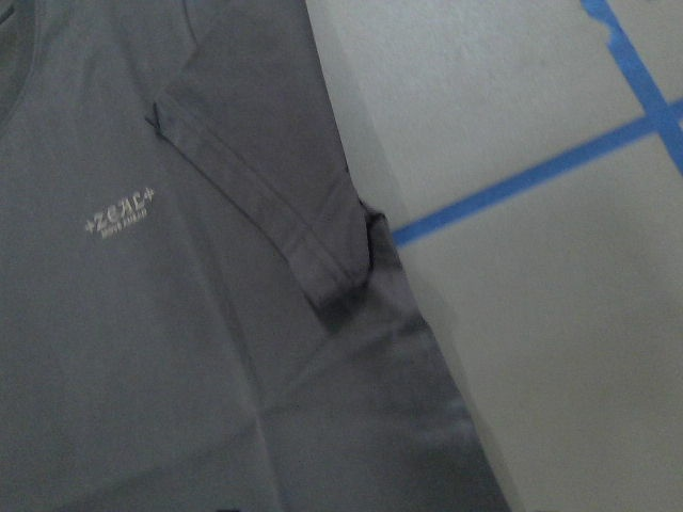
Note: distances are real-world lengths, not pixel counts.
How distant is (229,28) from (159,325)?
0.605ft

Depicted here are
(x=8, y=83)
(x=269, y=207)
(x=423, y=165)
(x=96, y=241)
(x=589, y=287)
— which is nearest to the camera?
(x=589, y=287)

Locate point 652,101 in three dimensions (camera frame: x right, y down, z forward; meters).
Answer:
(0.147, -0.072, 0.233)

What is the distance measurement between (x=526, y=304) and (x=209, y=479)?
0.641ft

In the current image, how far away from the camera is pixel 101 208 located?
31.4 centimetres

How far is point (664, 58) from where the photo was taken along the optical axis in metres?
0.233

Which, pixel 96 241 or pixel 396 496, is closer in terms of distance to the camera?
pixel 396 496

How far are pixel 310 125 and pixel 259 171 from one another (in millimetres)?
39

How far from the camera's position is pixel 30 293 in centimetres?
32.4

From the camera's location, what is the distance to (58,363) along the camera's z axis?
1.022 ft

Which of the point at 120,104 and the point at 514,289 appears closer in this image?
the point at 514,289

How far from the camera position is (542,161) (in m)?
0.244

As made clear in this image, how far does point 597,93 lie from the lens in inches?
9.46

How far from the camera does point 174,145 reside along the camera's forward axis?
0.303 metres

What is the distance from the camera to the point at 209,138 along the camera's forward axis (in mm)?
297

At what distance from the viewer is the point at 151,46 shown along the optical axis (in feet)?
1.031

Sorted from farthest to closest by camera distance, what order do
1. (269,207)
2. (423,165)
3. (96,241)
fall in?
(96,241)
(269,207)
(423,165)

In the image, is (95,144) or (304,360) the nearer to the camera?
(304,360)

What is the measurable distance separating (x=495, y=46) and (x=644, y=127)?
83 mm

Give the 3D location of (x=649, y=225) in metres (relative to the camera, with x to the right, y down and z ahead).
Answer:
(0.142, -0.013, 0.229)

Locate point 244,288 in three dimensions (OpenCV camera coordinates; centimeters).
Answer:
(-5.6, 1.9, 28.1)

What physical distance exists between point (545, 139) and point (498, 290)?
79mm

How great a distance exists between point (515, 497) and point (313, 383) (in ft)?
0.370
